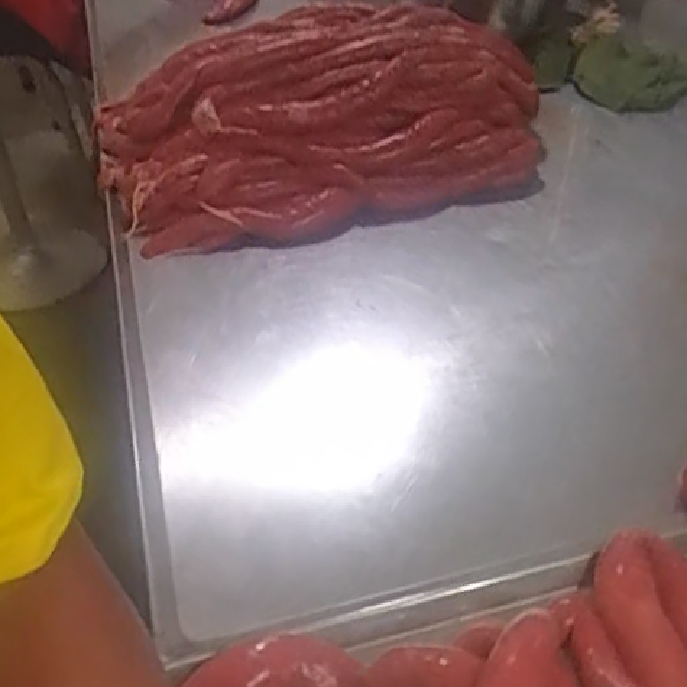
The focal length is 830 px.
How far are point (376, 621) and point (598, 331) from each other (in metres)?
0.339

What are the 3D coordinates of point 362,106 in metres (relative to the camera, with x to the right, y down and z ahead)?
(0.020, -0.253, 0.882)

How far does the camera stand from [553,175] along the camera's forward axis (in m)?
0.903

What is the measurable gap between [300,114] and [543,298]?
0.318 metres

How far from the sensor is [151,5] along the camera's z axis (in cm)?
141.0

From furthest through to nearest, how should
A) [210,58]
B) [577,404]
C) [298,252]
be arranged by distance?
[210,58]
[298,252]
[577,404]

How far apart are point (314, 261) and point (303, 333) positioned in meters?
0.108

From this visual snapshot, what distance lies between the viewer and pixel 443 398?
697 mm

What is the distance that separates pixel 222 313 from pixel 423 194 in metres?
0.256

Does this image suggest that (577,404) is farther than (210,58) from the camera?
No

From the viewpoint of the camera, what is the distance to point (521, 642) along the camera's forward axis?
489mm

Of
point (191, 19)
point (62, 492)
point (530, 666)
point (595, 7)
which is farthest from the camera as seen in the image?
point (191, 19)

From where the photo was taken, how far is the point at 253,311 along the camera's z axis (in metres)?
0.768

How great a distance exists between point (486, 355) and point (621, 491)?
6.57 inches

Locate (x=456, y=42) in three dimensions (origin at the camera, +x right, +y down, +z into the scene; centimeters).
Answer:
(12.1, -32.4, 88.6)

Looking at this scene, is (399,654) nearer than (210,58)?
Yes

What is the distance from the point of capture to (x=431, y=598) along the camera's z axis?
1.767ft

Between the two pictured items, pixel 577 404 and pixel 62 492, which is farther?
pixel 577 404

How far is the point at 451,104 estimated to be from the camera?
88.2cm

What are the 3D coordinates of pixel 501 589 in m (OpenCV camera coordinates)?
(0.101, 0.157, 0.537)

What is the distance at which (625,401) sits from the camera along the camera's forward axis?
670mm

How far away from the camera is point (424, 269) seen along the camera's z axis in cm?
80.1

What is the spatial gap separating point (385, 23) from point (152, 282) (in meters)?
0.395
